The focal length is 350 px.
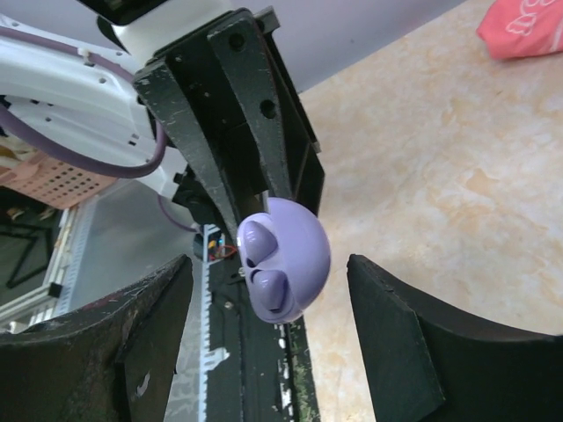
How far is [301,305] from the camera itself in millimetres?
130

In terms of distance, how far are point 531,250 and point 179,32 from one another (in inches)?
14.03

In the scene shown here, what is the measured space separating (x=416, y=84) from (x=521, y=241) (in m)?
0.280

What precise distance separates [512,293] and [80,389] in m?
0.366

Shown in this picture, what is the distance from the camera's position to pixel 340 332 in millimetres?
386

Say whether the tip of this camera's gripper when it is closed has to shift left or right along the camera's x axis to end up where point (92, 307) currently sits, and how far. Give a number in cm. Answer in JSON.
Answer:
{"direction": "left", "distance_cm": 4.5}

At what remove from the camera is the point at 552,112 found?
1.264ft

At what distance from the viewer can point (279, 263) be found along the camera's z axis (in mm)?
139

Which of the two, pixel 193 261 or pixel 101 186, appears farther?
pixel 101 186

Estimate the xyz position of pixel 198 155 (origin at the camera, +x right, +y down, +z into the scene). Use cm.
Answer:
(-4.2, -2.9, 17.3)

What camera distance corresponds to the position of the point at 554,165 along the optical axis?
0.356m

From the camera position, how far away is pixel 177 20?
0.170 m

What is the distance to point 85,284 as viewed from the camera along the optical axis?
0.687m

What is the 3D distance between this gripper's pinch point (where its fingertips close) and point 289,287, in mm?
16

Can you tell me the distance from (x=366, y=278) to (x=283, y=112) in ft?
0.311

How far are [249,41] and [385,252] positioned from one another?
31.1 cm

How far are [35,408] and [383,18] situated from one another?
0.719m

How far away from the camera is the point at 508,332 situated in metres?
0.067

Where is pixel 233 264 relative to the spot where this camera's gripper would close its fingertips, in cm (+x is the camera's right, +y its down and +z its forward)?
(-6.6, 5.3, 35.5)

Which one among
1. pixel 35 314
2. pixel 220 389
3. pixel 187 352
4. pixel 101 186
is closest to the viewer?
pixel 220 389

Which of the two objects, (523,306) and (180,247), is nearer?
(523,306)

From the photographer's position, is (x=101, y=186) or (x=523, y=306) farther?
(x=101, y=186)

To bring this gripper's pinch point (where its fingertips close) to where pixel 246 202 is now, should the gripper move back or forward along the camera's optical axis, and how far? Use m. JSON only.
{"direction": "forward", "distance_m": 0.040}

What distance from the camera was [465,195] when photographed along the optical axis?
39.0 centimetres

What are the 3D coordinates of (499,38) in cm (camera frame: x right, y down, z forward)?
(26.6, -21.5, 41.7)

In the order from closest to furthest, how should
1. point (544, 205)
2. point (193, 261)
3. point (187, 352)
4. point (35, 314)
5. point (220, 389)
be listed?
point (544, 205) < point (220, 389) < point (187, 352) < point (193, 261) < point (35, 314)

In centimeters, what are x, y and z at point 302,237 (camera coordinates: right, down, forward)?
(0.8, 0.9, 12.7)
